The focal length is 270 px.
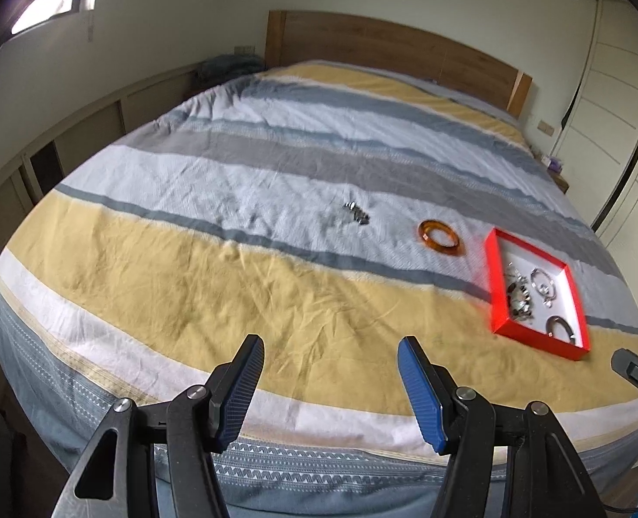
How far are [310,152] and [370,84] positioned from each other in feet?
3.154

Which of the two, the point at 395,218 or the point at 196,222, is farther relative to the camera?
the point at 395,218

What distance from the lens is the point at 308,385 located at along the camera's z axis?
0.780ft

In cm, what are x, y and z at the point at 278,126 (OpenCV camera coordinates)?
(-11.4, -37.1, 68.2)

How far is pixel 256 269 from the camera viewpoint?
0.326m

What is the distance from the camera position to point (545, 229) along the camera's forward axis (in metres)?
0.507

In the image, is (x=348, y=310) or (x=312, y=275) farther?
(x=312, y=275)

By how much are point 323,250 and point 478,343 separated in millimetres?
239

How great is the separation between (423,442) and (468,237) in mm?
354

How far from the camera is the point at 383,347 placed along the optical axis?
0.876 ft

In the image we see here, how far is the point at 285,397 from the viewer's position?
0.227 metres

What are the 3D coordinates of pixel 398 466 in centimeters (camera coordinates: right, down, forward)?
(6.5, 17.4, 16.9)

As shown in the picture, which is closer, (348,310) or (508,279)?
(348,310)

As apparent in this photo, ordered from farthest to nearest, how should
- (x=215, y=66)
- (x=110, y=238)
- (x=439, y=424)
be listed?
(x=215, y=66) > (x=110, y=238) > (x=439, y=424)

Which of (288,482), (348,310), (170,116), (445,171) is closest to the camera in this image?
(288,482)

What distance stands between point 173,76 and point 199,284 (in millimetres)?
1740

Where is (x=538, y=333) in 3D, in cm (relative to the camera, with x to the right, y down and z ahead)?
(29.7, 9.8, 26.2)

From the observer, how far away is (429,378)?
0.270 feet

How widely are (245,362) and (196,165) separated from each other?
19.62 inches

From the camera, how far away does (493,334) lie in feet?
0.951

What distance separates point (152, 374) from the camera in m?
0.214

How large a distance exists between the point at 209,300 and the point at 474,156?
894 mm

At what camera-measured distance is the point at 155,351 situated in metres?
0.232
